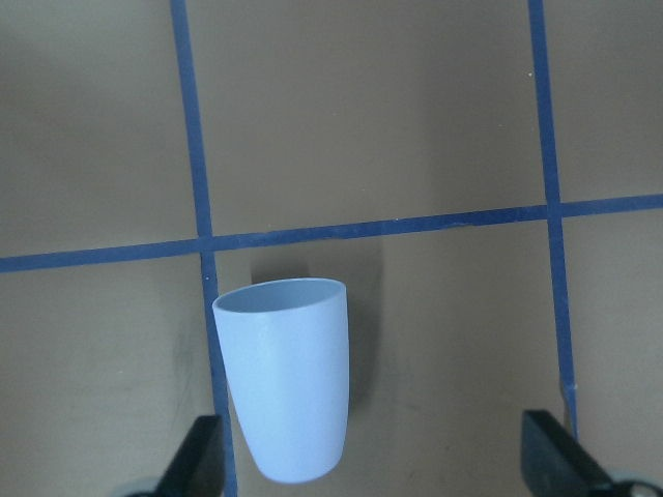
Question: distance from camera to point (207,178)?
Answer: 0.319 m

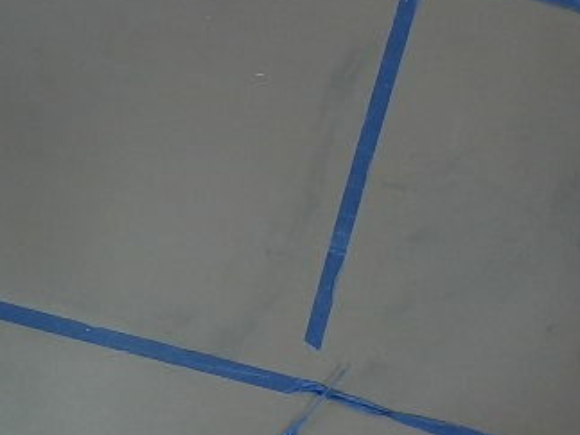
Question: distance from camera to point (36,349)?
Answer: 0.443 m

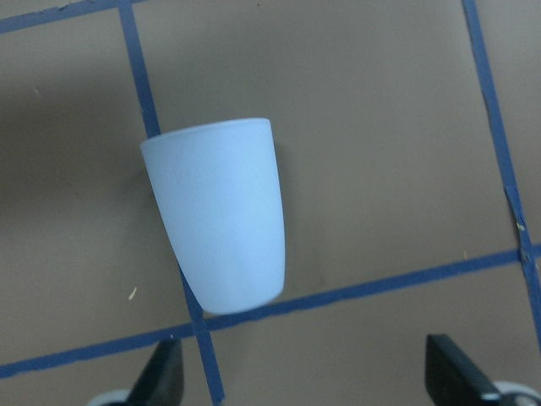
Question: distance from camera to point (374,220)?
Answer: 0.278 m

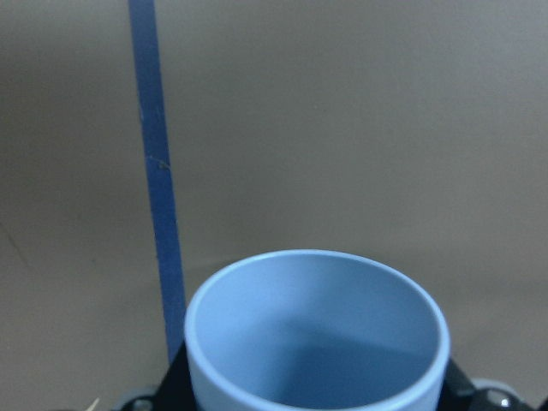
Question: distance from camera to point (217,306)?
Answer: 0.146 m

